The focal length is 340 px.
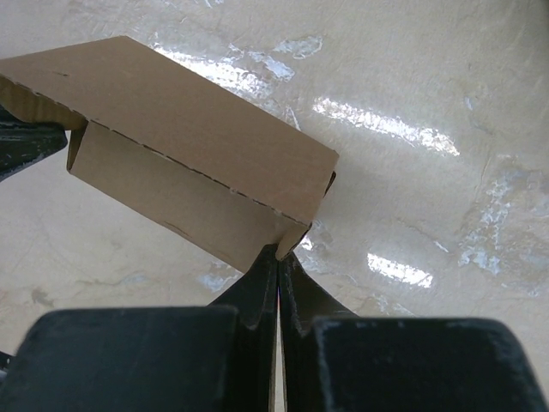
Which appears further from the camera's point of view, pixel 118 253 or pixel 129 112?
pixel 118 253

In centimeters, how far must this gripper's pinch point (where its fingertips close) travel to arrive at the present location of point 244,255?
1.5

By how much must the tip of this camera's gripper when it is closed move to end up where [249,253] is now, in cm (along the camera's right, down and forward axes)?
(-1.3, 0.1, 0.3)

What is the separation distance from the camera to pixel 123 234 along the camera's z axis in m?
0.273

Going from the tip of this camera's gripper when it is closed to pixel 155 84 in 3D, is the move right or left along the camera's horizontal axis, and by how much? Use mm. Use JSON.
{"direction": "left", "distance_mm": 44}

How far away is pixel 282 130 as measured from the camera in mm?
134

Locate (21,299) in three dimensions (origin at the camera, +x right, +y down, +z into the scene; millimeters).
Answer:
(-234, 79, 299)

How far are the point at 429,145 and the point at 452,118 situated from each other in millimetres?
22

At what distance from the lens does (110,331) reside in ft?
0.107

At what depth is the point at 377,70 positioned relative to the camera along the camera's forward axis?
0.224 m

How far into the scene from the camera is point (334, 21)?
0.725ft

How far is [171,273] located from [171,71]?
18.2cm

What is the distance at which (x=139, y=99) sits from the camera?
0.111 m

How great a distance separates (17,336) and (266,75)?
12.67 inches

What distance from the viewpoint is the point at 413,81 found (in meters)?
0.222

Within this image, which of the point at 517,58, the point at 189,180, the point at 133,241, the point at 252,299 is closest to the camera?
the point at 252,299

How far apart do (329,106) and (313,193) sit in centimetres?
14.5

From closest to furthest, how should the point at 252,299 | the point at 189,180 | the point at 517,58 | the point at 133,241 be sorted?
the point at 252,299 < the point at 189,180 < the point at 517,58 < the point at 133,241

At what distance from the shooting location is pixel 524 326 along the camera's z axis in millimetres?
245

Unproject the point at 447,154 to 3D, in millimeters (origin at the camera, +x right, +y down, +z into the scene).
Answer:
(113, -39, 229)

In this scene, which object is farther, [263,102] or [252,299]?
[263,102]

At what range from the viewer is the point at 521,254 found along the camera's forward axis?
236 mm

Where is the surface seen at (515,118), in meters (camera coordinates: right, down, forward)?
(0.154, -0.061, 0.218)

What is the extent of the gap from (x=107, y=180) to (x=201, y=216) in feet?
0.155

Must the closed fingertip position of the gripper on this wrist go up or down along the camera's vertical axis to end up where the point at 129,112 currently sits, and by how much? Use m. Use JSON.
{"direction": "up", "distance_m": 0.048}

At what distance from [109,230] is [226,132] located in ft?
0.672

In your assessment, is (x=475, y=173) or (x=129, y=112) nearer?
(x=129, y=112)
